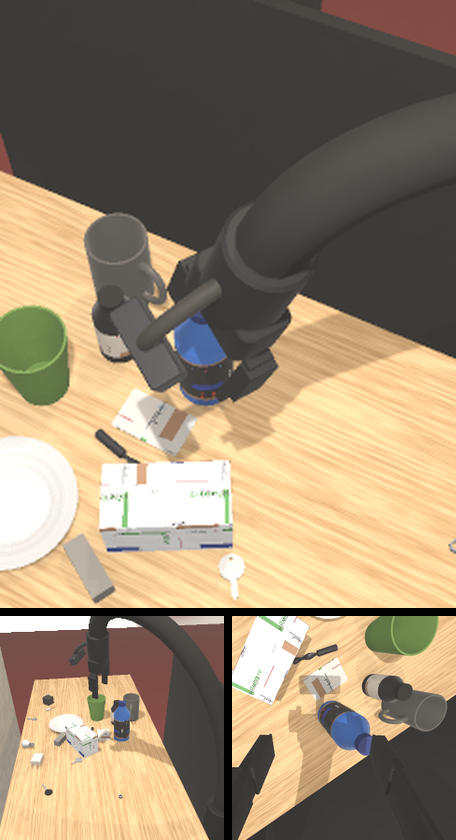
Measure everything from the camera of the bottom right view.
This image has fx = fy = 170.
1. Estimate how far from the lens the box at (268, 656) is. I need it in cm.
Looks like 23.8 centimeters.
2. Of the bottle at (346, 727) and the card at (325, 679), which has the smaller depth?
The bottle is nearer the lens.
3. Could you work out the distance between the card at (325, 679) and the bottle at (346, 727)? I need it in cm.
My estimate is 14.5 centimeters.
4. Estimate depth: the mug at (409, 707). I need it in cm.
I'd say 35.2 centimeters.
